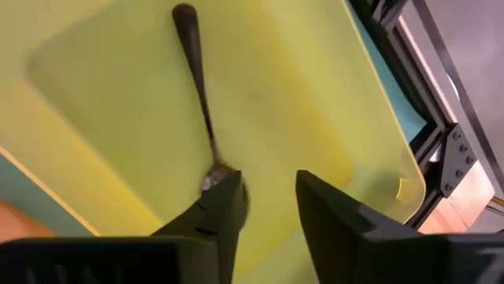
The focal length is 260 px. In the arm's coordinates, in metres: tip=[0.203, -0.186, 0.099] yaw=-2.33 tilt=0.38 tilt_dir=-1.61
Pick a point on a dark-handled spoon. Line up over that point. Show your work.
Dark-handled spoon: pixel (200, 87)
Going straight down, the gripper lands at: (227, 150)
Gap right in the picture ~ -0.021 m
Gap up in the picture ~ 0.049 m
Picture right, in the arm's axes = (cos(yaw), sin(yaw)) = (cos(-2.33), sin(-2.33)) = (-0.688, -0.725)
Picture up, in the arm's axes = (-sin(yaw), cos(yaw)) = (0.725, -0.688)
Move = gap right * picture right + gap up * picture up = -0.021 * (-0.688, -0.725) + 0.049 * (0.725, -0.688) = (0.050, -0.018) m
Target = tip + move = (0.203, -0.186) + (0.050, -0.018) = (0.253, -0.204) m
Length of the move = sqrt(0.050**2 + (-0.018)**2) = 0.053 m
Lined up to begin with (within 0.02 m)? 0.053 >= 0.02, so no
